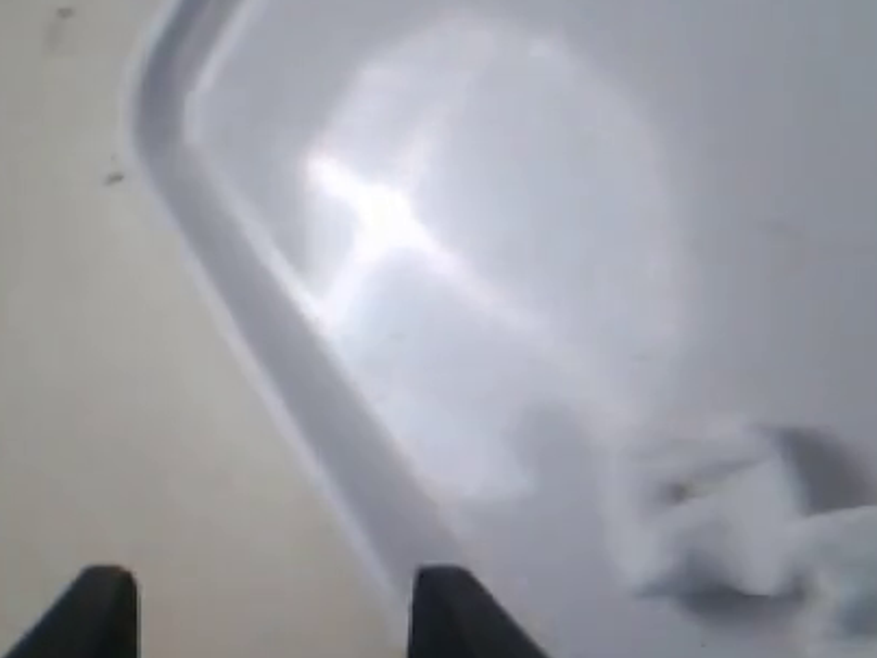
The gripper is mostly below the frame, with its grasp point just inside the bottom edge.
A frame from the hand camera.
> In the direction the fingers point, how far is the white tray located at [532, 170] ahead of the jaws, in inches? Tell me briefly.
Around 3.9 inches forward.
> how much sideways and how much vertical for the gripper to target the white tray
I need it in inches. Answer in a sentence.
The offset is 1.9 inches right and 1.4 inches up.
